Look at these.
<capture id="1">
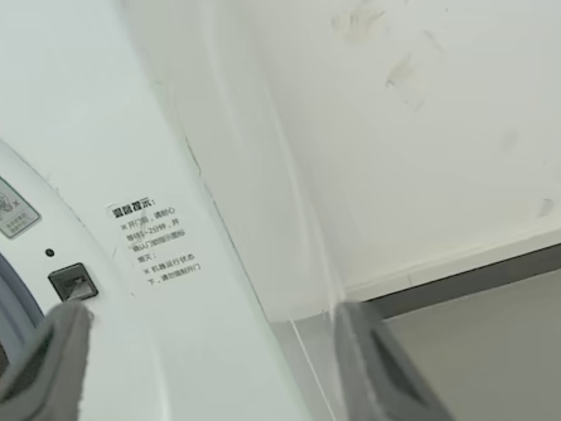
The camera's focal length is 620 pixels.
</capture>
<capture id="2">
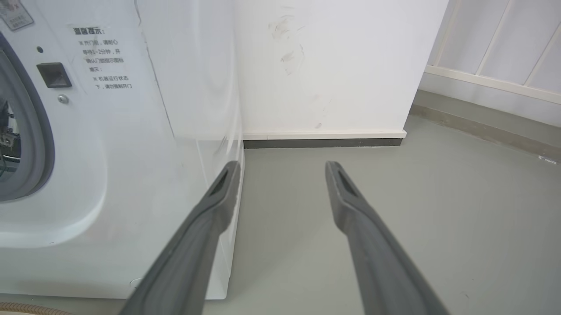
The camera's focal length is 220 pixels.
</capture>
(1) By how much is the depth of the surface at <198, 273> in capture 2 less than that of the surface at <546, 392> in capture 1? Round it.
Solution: 0.73 meters
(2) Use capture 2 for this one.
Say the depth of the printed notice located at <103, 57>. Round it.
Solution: ~0.16 meters
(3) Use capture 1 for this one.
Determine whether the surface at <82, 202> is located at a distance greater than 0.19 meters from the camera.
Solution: yes
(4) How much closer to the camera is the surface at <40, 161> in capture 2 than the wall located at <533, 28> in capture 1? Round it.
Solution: 0.63 meters
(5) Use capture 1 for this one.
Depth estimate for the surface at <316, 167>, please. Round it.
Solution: ~0.95 meters
